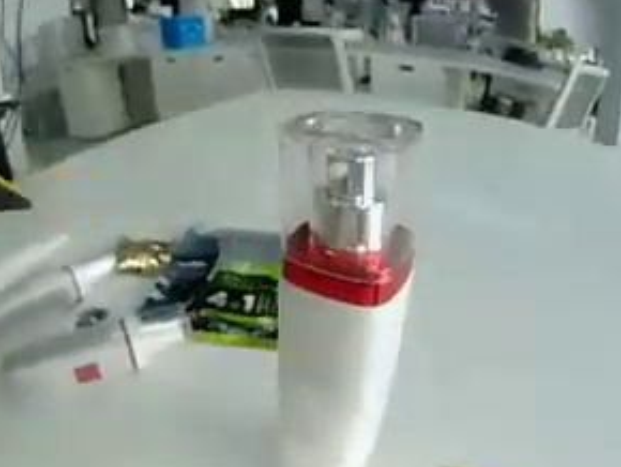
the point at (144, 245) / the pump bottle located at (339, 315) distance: 316 millimeters
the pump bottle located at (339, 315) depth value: 135 millimeters
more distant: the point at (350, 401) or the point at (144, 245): the point at (144, 245)
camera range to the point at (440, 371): 273 millimeters
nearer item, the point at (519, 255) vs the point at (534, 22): the point at (519, 255)
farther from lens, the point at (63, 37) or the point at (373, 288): the point at (63, 37)
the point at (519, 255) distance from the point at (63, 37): 4301 millimeters
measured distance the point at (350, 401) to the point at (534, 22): 4636 millimeters
